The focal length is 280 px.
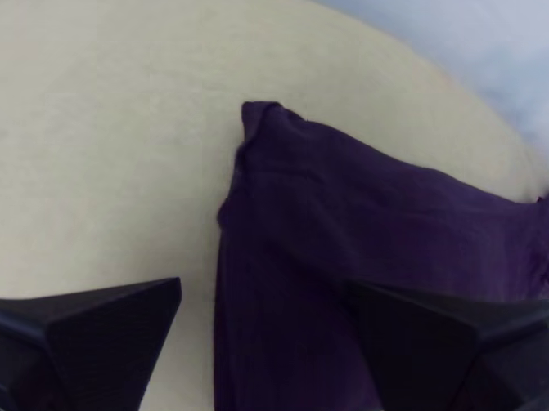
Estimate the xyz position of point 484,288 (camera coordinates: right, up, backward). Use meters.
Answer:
(0.197, -0.074, -0.201)

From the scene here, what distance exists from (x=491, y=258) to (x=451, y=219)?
0.086 meters

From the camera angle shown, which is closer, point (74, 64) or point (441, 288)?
point (74, 64)

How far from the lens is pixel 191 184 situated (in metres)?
0.151

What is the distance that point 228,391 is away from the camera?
12.1cm

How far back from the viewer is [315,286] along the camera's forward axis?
140mm

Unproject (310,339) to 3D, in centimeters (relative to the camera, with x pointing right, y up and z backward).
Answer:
(1.9, -7.0, -13.5)

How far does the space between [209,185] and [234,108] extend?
55 millimetres

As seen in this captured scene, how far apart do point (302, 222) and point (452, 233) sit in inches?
5.26

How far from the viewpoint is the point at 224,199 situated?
0.154 m

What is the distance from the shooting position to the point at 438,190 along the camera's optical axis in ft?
0.628

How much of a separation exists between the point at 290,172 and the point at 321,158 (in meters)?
0.022

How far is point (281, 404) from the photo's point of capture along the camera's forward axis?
0.124 meters

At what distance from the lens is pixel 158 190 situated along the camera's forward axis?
144 mm

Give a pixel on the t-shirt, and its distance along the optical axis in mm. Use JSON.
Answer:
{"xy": [297, 225], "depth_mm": 144}

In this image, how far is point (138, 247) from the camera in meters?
0.134

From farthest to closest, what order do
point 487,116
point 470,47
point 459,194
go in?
point 487,116 → point 470,47 → point 459,194

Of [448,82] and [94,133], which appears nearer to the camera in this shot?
[94,133]
